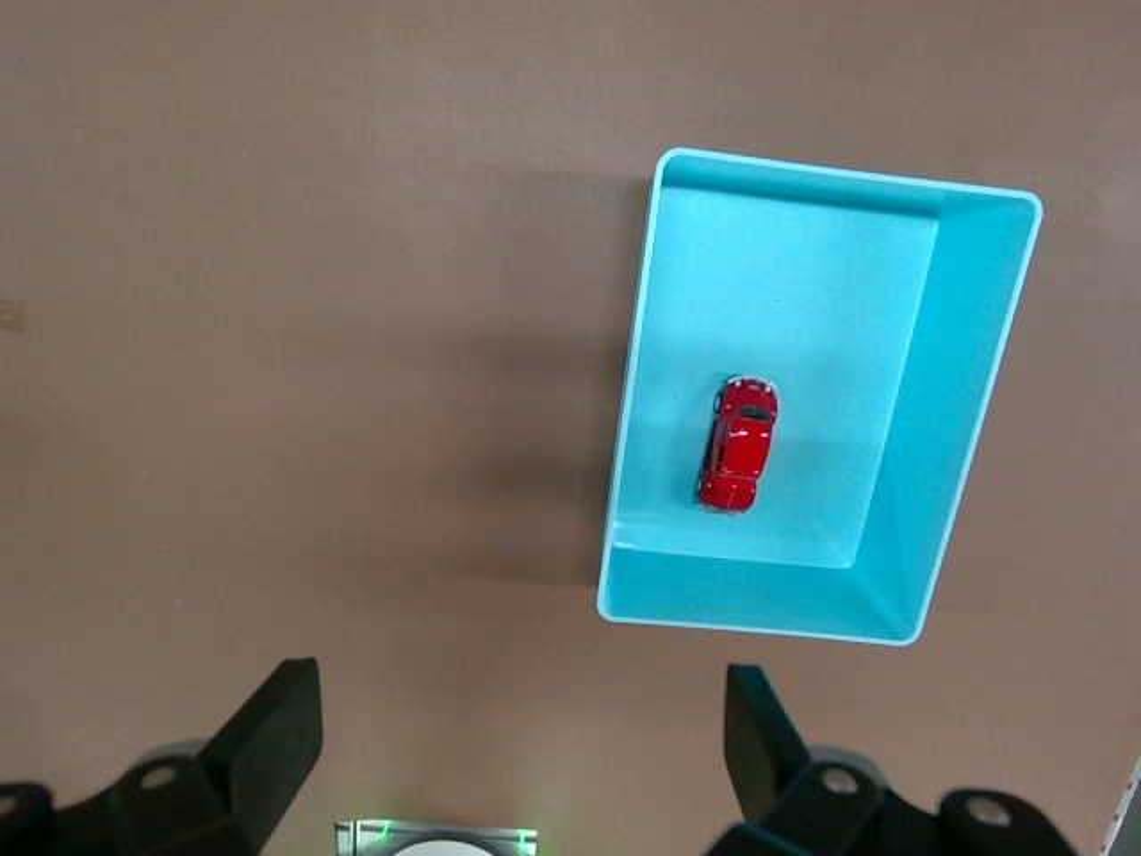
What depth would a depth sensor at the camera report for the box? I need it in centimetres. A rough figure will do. 46
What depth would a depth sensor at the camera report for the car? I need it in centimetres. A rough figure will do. 52
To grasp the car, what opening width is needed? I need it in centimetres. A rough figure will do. 5
